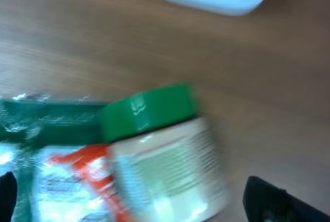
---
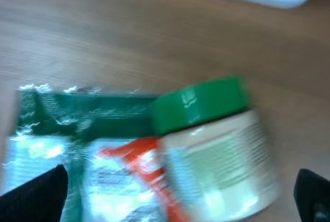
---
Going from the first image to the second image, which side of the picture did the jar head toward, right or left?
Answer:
right
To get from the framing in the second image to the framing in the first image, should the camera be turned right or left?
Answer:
right
